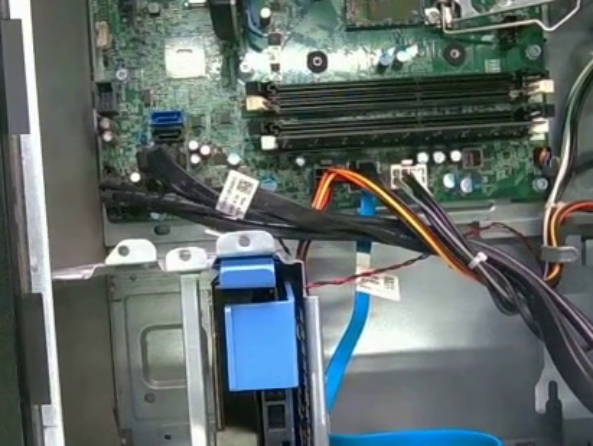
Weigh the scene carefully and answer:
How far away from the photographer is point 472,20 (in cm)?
32.1

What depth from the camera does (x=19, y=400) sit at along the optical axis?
0.487 ft

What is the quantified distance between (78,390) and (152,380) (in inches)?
3.16

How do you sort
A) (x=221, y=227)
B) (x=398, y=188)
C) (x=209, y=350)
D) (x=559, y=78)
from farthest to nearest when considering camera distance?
(x=559, y=78) > (x=398, y=188) > (x=221, y=227) > (x=209, y=350)

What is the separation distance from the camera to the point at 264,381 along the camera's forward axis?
0.557ft

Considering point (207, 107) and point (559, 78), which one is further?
point (559, 78)

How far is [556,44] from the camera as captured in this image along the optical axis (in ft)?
1.11

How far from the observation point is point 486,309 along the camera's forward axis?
33.8 centimetres

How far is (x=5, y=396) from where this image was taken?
0.486 feet

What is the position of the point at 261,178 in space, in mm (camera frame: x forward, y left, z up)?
(312, 19, 24)

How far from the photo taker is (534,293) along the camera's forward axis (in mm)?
252

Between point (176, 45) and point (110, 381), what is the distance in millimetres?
186

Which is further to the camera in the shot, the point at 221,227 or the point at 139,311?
the point at 139,311

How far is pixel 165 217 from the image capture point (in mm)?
311

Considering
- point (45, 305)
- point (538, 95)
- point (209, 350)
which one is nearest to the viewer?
point (45, 305)

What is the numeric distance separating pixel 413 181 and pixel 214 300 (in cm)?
14.5

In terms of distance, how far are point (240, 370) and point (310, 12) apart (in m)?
0.22

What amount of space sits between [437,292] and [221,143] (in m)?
0.15

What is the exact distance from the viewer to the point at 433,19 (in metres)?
0.32

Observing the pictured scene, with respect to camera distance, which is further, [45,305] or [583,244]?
[583,244]

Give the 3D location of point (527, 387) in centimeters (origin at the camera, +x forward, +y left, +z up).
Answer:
(33.7, -13.5, -9.7)

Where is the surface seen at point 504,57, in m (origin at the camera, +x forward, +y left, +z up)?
(0.325, -0.113, 0.090)

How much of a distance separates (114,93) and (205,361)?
178 mm
